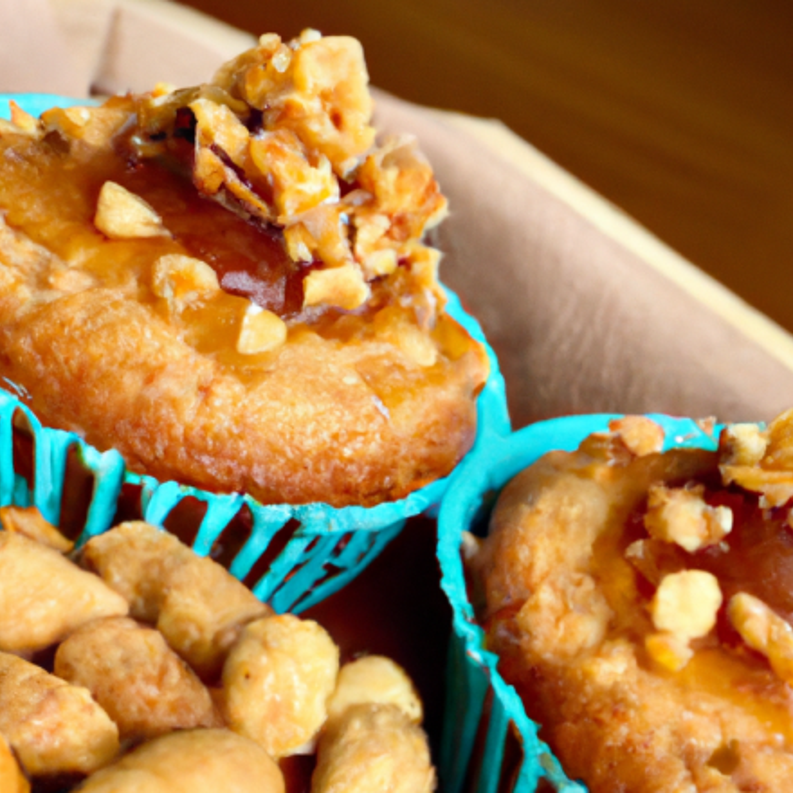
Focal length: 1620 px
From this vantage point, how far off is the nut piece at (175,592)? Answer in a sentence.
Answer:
From the lens, the nut piece at (175,592) is about 16.6 centimetres away.
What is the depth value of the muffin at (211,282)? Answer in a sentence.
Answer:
Along the camera's viewing axis, the muffin at (211,282) is 18.3 centimetres out.
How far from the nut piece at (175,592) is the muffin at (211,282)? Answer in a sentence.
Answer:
Taking depth into account, the muffin at (211,282) and the nut piece at (175,592) are 3.7 centimetres apart.
